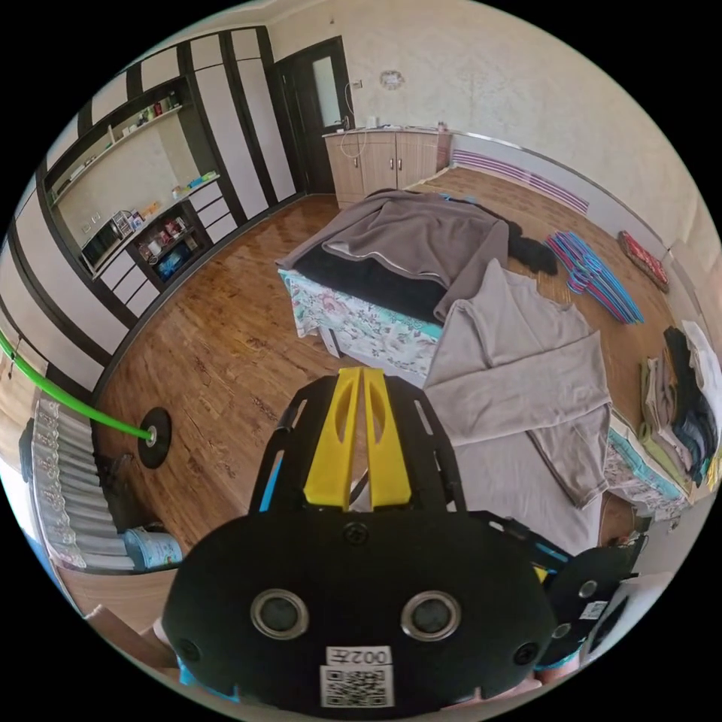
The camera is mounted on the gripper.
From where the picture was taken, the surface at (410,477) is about 7 centimeters away.
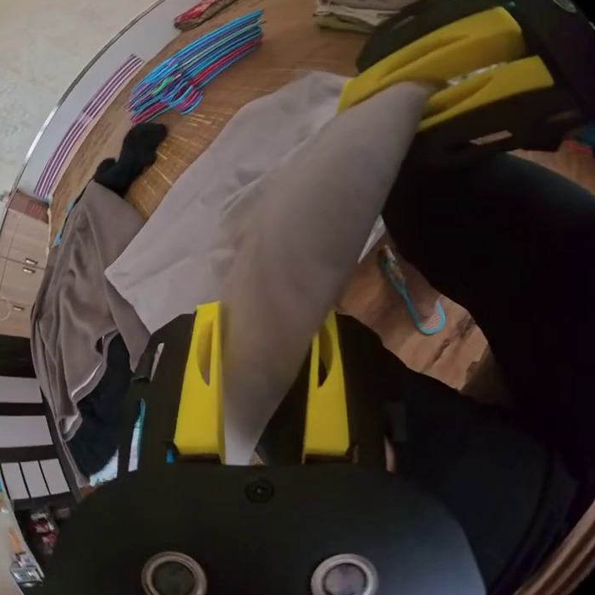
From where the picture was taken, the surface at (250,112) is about 35 centimeters away.
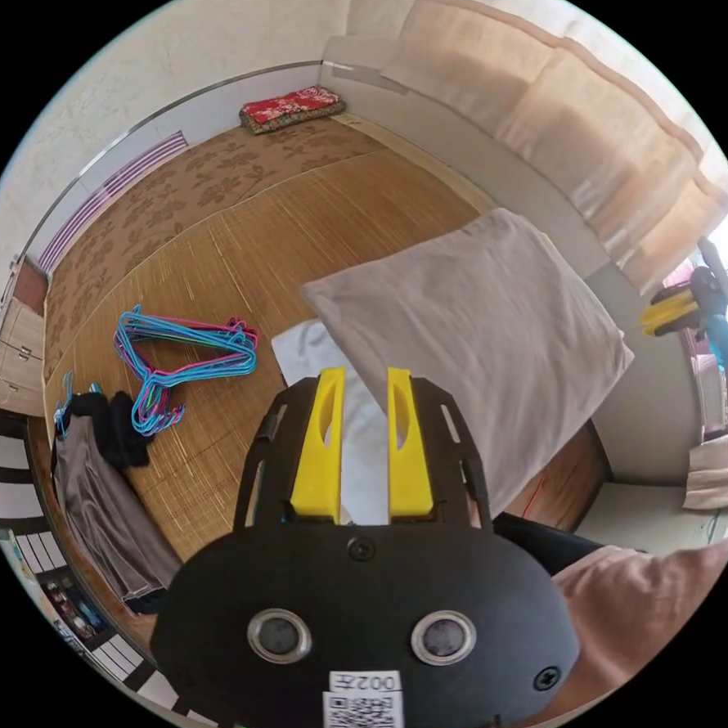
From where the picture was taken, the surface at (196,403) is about 35 centimeters away.
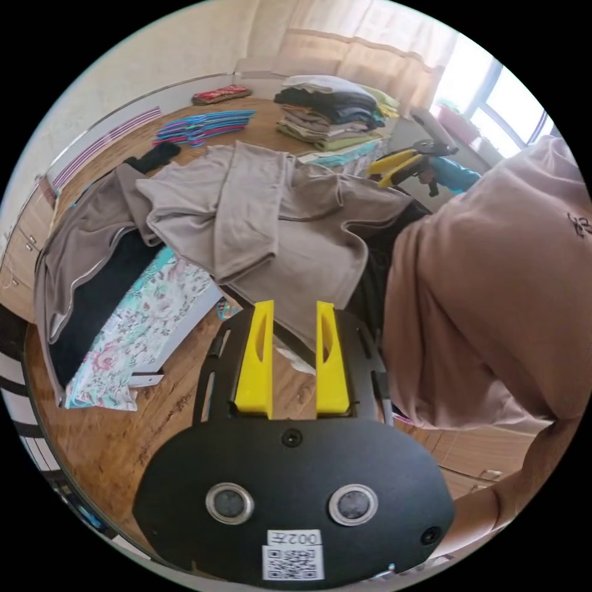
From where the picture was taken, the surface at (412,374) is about 19 centimeters away.
